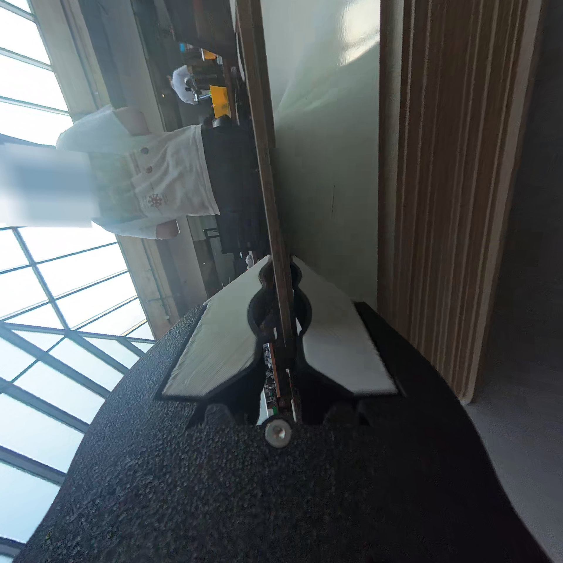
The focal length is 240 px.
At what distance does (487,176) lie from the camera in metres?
0.100

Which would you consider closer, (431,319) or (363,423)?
(363,423)

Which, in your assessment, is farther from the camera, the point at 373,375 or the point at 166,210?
the point at 166,210

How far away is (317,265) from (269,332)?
0.068 metres

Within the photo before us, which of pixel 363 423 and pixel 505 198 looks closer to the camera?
pixel 363 423

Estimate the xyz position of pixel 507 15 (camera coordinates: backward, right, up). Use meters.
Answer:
(-0.083, 0.079, 0.093)

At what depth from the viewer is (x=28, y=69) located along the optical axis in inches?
191.59

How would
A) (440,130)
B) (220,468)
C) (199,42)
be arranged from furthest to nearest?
(199,42) > (440,130) > (220,468)

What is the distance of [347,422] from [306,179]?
0.164 metres

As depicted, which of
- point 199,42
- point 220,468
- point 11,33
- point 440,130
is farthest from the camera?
point 11,33

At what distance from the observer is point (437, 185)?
0.322 feet

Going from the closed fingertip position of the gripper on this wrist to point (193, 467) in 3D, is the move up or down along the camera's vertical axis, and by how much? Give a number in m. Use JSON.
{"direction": "down", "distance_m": 0.051}

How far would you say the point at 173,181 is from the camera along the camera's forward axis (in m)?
1.131

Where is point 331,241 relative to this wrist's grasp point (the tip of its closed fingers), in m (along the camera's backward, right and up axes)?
(-0.002, 0.033, 0.012)

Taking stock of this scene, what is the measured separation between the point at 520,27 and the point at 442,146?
0.044 meters

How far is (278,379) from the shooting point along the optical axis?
113mm

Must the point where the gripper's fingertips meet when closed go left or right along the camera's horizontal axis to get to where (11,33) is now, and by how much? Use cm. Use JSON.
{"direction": "left", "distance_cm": 529.1}

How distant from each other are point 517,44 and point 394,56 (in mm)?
48

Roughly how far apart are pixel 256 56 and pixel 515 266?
0.437 ft

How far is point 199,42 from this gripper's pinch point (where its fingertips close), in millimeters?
1805

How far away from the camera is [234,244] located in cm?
188.2

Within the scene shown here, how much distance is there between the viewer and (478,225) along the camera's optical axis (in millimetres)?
107

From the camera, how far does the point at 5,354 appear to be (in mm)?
4293

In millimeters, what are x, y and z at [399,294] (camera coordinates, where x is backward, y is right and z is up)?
(-112, 56, -6)

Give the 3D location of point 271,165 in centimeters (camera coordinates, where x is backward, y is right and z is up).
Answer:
(-24.6, -1.0, 12.0)

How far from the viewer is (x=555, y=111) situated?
0.275ft

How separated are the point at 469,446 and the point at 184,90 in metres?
2.389
